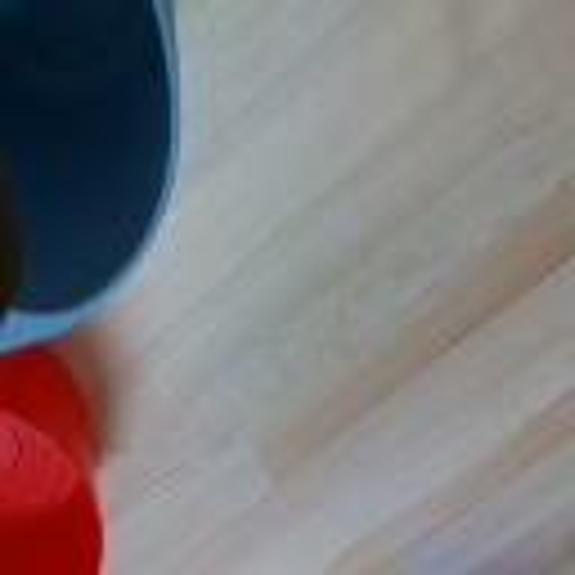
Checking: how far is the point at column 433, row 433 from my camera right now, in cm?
32.5
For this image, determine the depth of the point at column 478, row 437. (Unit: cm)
33.3
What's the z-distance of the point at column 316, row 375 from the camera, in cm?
29.2
